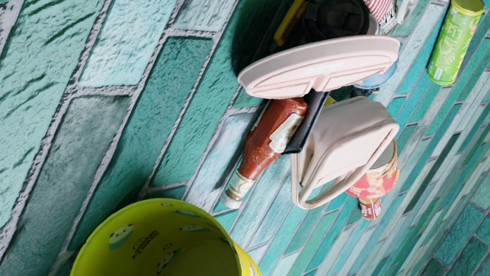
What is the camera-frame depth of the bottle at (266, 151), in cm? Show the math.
Edges: (296, 97), (228, 208)
Physical span parallel to the image plane ~ 20.4 cm
Apparent span = sqrt((296 - 228)**2 + (208 - 97)**2) = 130 px
Focal length ~ 680 px
Depth = focal length * physical span / apparent span = 680 * 20.4 / 130 = 106.7 cm
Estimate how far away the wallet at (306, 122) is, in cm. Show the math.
Edges: (317, 91), (290, 154)
Physical span parallel to the image plane ~ 10.8 cm
Apparent span = sqrt((317 - 290)**2 + (154 - 91)**2) = 69 px
Depth = focal length * physical span / apparent span = 680 * 10.8 / 69 = 106.4 cm
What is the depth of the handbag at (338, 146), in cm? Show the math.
Edges: (291, 198), (397, 122)
Physical span parallel to the image plane ~ 23.3 cm
Apparent span = sqrt((397 - 291)**2 + (198 - 122)**2) = 130 px
Depth = focal length * physical span / apparent span = 680 * 23.3 / 130 = 121.9 cm
